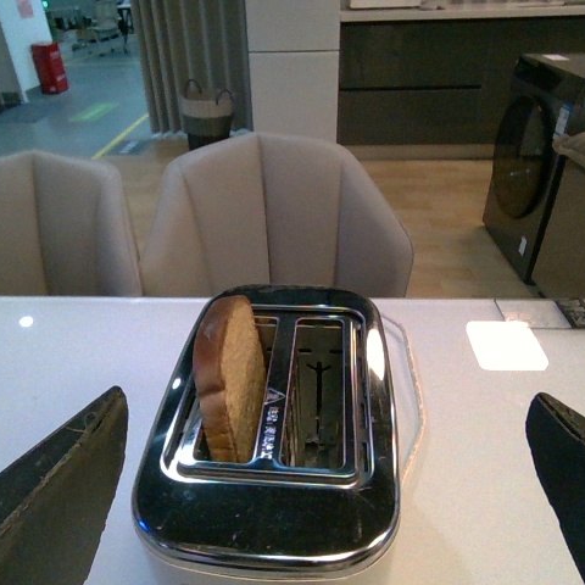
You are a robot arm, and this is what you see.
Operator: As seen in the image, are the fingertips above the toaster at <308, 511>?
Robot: yes
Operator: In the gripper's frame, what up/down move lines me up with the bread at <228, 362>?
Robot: down 116 mm
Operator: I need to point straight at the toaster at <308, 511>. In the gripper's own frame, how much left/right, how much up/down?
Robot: right 3 mm and down 149 mm
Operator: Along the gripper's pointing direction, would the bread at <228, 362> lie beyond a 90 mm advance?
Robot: yes
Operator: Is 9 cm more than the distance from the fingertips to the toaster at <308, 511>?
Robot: no
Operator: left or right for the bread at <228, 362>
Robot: left
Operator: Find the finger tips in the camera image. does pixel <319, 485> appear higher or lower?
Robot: lower
